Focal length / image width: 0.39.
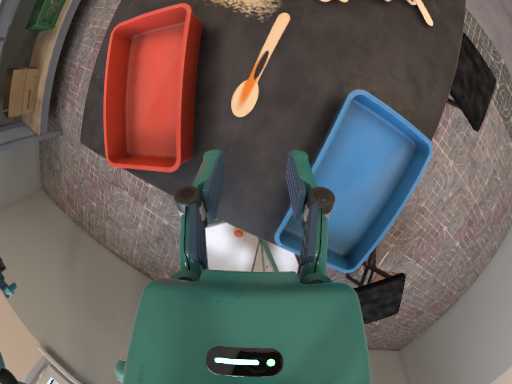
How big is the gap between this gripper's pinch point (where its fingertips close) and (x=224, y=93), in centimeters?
15.9

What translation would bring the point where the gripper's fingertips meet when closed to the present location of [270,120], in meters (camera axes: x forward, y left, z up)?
(0.106, -0.019, 0.078)

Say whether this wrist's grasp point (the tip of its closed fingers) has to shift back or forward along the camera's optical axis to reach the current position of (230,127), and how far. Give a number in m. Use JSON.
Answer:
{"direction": "forward", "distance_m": 0.116}

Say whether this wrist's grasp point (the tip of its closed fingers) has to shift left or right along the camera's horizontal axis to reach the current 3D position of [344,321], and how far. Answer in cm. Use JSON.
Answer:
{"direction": "right", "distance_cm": 2.5}

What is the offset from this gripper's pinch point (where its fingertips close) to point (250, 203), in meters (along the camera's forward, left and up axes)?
(0.149, 0.007, -0.028)

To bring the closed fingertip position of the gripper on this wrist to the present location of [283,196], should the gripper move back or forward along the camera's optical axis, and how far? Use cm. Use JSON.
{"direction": "forward", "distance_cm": 13.8}

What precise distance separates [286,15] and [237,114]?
0.153m

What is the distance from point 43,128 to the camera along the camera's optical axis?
0.812m

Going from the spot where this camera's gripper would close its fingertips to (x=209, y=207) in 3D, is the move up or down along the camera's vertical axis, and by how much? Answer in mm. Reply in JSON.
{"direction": "down", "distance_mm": 21}

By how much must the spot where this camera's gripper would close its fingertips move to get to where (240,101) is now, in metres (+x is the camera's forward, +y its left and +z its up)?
(0.100, 0.019, 0.103)

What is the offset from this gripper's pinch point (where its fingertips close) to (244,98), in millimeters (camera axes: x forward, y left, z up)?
(99, 14, 106)

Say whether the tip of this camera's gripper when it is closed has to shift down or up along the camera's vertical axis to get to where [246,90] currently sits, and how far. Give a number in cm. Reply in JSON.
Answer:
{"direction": "up", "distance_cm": 11.6}

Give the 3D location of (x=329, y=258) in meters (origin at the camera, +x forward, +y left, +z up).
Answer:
(0.267, -0.107, -0.096)

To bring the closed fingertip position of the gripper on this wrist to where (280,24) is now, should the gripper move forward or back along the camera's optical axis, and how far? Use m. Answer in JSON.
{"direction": "forward", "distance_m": 0.056}

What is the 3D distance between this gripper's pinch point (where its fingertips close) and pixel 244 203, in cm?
15.4

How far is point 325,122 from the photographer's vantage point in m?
0.232

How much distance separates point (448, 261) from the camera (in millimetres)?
928

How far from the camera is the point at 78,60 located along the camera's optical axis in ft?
2.637
